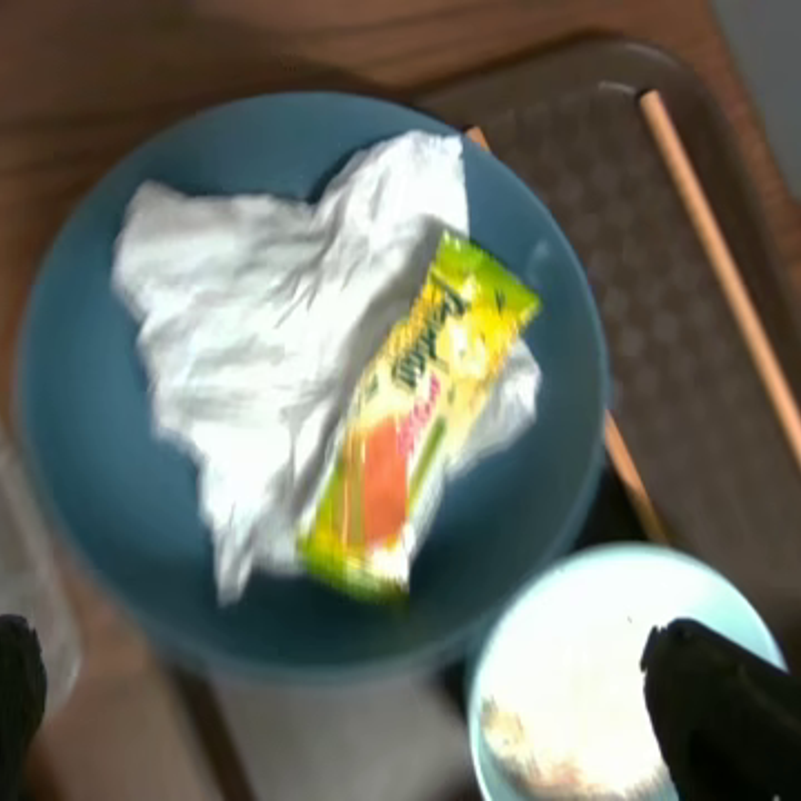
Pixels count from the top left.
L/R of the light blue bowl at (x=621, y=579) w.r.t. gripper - Right
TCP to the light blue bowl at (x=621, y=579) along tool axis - 14.9 centimetres
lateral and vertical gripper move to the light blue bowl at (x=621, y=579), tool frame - 10.7 centimetres to the right; 11.1 centimetres down
